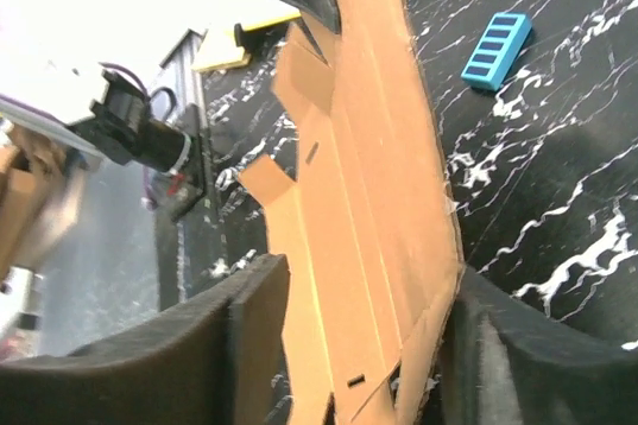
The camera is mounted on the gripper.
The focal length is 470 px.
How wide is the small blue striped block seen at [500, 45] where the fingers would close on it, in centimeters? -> About 3.1 centimeters.
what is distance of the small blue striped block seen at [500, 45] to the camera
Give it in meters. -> About 0.345 meters.
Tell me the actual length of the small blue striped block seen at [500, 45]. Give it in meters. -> About 0.062 meters.
